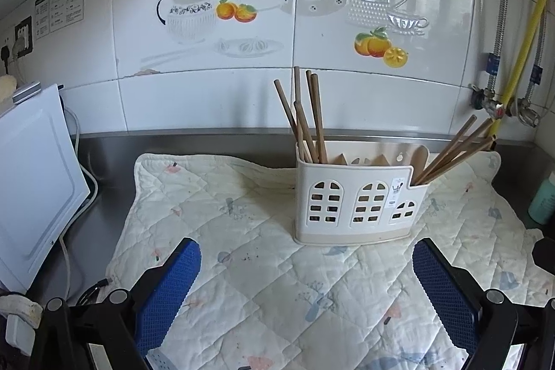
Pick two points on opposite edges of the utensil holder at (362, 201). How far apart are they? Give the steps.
Real size ~ 15.4 cm
Edge pixels: (360, 244), (363, 142)
Size in the image = sqrt((363 - 360)**2 + (244 - 142)**2) = 102 px
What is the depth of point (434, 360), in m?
0.219
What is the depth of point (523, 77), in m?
0.404
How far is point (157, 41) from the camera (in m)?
0.356
